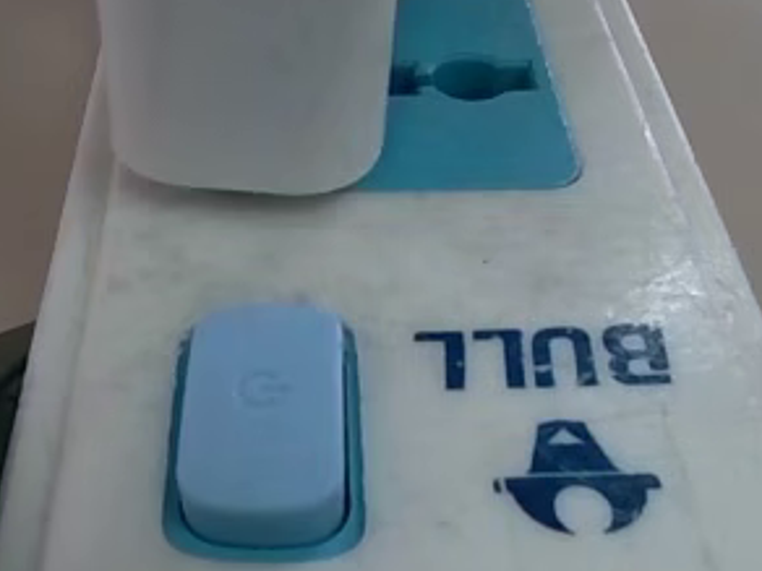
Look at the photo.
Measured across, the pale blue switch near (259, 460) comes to one centimetre.
